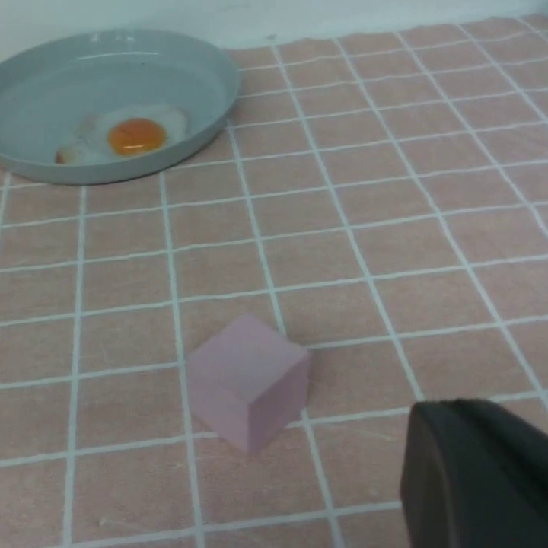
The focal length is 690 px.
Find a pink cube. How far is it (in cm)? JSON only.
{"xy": [248, 366], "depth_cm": 25.7}
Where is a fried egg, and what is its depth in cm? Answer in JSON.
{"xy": [120, 134], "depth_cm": 44.1}
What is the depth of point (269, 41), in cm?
54.7
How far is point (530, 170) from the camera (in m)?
0.393
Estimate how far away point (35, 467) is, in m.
0.275
